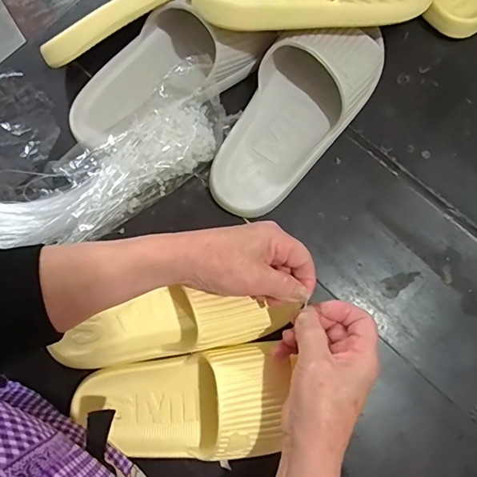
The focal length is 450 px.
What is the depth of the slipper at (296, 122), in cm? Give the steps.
Edges: (375, 28), (235, 215)
True size parallel to the image plane ≈ 23.7 cm
Apparent size = √((375 - 235)² + (215 - 28)²) = 234 px
Distance from the camera = focal length · true size / apparent size = 450 · 23.7 / 234 = 45.6 cm
